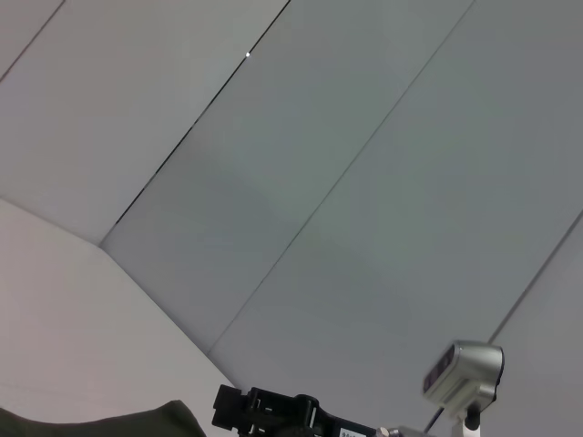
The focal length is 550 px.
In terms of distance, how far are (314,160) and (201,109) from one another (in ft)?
1.002

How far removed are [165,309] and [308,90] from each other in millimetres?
524

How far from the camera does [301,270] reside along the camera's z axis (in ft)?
3.268

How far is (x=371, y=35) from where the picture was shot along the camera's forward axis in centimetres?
111.5

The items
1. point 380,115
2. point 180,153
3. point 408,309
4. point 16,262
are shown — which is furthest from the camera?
point 180,153

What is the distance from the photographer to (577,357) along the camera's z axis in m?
0.766

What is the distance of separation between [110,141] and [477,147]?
68.5 cm

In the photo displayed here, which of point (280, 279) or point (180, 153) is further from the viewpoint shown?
point (180, 153)

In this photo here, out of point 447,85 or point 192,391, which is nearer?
point 192,391

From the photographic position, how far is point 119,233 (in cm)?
120.0

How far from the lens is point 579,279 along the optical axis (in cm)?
80.0

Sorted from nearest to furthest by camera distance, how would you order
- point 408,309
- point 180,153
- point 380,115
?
point 408,309 < point 380,115 < point 180,153

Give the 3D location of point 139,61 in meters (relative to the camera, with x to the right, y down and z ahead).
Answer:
(-0.273, -0.303, 1.051)

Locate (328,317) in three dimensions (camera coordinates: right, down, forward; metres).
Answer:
(0.073, 0.162, 0.943)

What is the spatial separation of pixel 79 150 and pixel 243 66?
1.295 feet

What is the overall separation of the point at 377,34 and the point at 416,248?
0.461 meters

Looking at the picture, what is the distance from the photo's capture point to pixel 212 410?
30.36 inches

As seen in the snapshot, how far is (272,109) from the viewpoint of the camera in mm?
1153

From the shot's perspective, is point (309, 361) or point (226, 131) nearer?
point (309, 361)

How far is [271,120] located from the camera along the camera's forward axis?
1145mm

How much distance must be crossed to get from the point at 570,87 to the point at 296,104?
49.4 cm

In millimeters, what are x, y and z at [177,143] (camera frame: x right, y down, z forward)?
(-236, -172, 1212)

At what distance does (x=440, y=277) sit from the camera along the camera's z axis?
2.903ft
